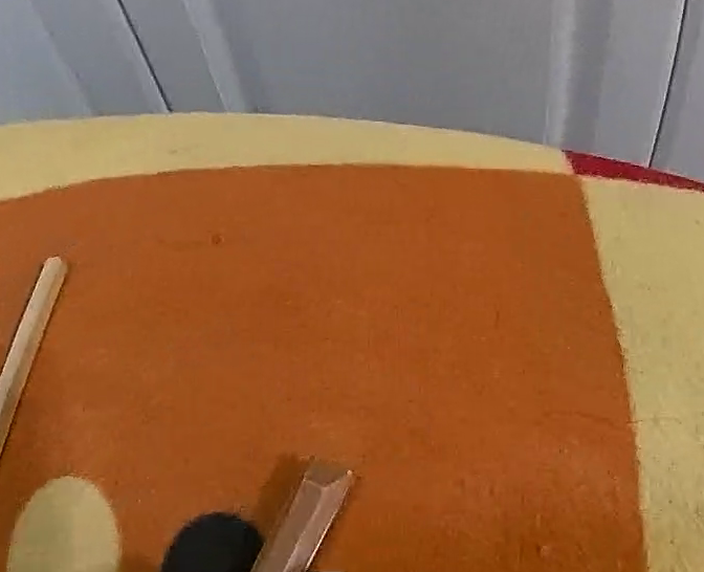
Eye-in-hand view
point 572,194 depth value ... 17.3 centimeters
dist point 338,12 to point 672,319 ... 41.4 centimeters
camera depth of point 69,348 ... 16.3 centimeters
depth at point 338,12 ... 48.5 centimeters
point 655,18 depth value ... 42.3 centimeters
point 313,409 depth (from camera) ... 14.3 centimeters
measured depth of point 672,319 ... 14.7 centimeters
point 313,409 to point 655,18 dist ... 44.0 centimeters
